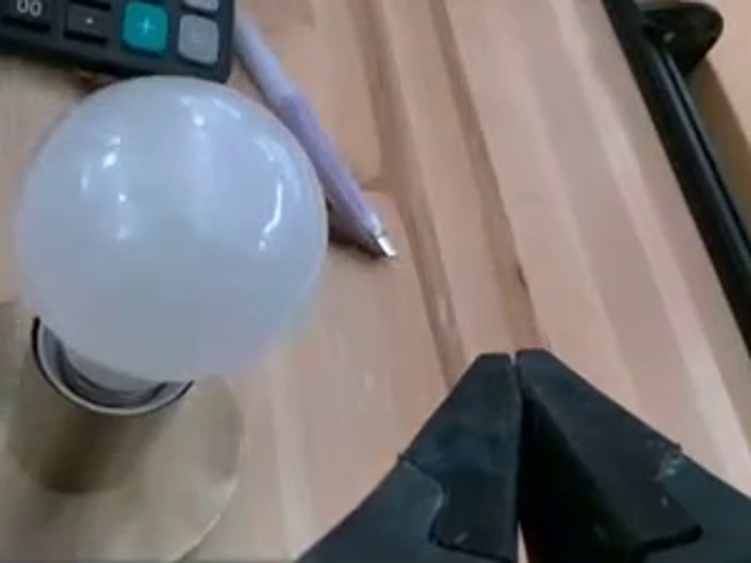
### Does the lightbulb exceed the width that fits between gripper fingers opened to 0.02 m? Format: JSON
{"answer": true}

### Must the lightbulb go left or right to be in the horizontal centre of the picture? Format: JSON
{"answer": "right"}

